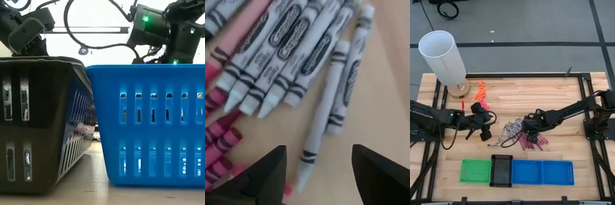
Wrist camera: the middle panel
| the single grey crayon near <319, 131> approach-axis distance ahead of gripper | 2.0 cm |
